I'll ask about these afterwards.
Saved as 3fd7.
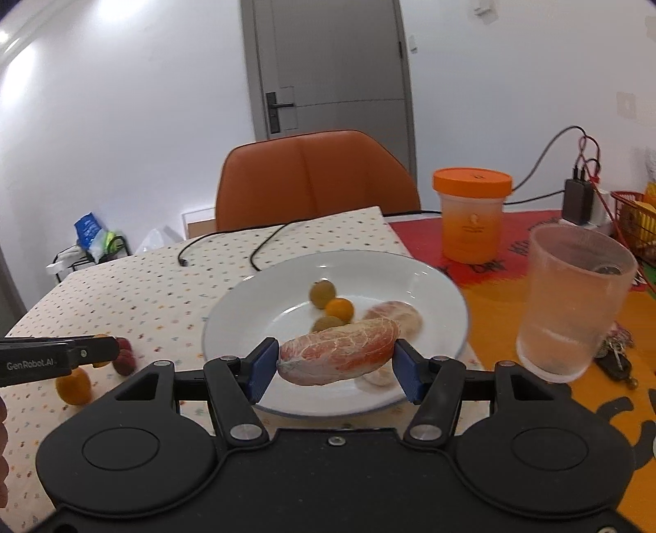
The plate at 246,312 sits 26.9 cm from the camera.
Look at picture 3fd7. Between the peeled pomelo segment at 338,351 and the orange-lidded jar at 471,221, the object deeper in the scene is the orange-lidded jar.
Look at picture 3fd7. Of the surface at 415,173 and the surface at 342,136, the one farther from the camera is the surface at 415,173.
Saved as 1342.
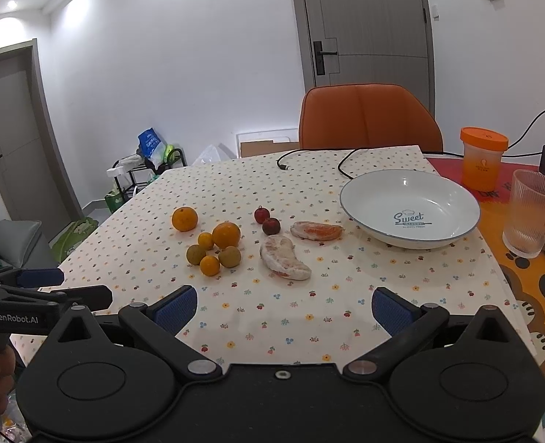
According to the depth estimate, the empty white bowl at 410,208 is 38.5 cm from the camera.
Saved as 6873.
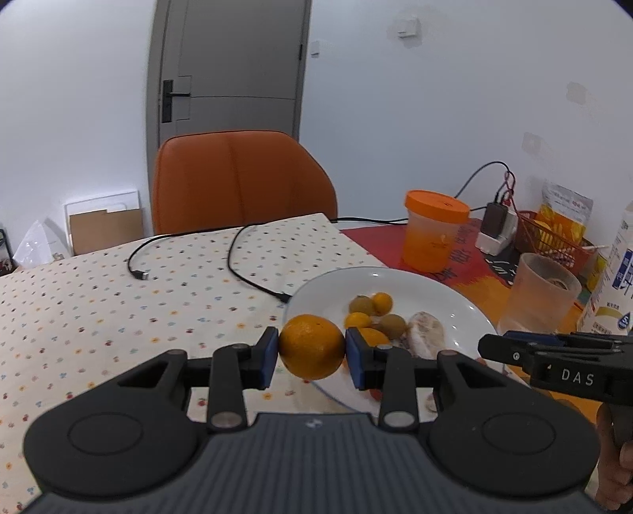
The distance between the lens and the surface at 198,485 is 3.8 cm.
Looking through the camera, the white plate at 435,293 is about 31.7 cm away.
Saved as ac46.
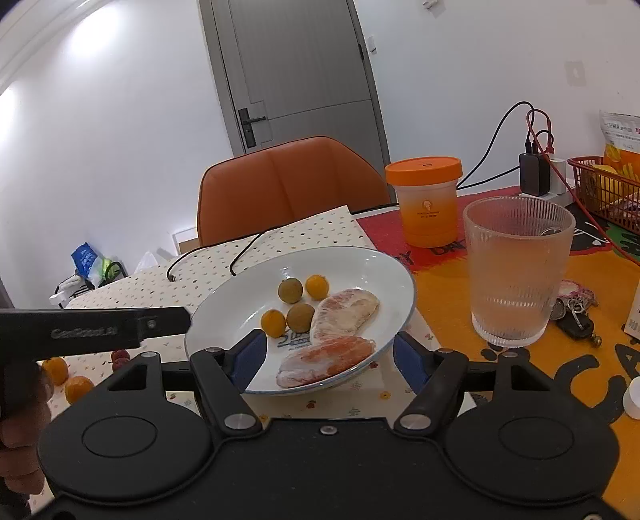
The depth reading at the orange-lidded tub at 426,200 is 34.9 cm.
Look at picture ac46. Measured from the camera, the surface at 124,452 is 3.8 cm away.
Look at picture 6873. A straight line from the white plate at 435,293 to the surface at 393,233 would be 25.2 cm long.
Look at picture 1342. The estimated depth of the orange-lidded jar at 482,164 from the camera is 38.5 cm.
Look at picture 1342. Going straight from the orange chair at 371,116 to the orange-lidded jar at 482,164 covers 46.1 cm.
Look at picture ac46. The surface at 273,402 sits 20.6 cm from the camera.
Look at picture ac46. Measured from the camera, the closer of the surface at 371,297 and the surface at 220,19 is the surface at 371,297.
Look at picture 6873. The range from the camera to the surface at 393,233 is 55.1 cm.
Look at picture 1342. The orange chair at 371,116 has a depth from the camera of 78.0 cm.
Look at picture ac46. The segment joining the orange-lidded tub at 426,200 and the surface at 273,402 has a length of 28.3 cm.
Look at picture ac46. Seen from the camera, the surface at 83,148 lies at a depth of 134.4 cm.
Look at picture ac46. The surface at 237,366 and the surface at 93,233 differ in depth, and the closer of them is the surface at 237,366.
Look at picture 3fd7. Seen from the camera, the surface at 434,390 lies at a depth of 7.5 cm.
